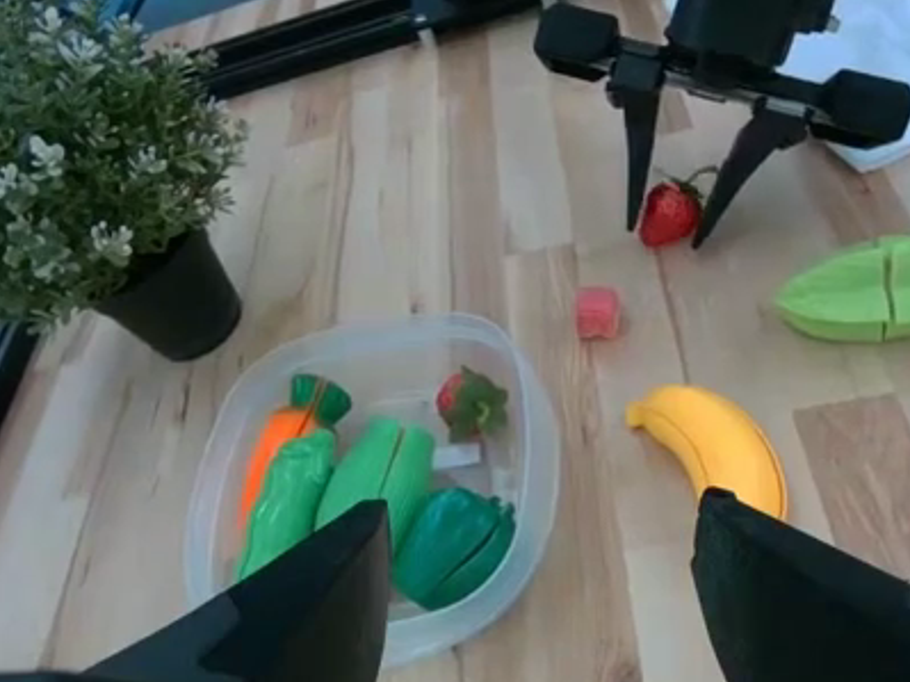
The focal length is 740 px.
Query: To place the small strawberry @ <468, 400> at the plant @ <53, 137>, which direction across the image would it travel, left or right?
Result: Left
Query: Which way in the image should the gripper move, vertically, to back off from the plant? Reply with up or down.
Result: Down
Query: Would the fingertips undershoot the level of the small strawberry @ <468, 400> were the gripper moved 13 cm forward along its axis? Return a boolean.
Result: True
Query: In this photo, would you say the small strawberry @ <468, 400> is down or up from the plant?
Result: Down
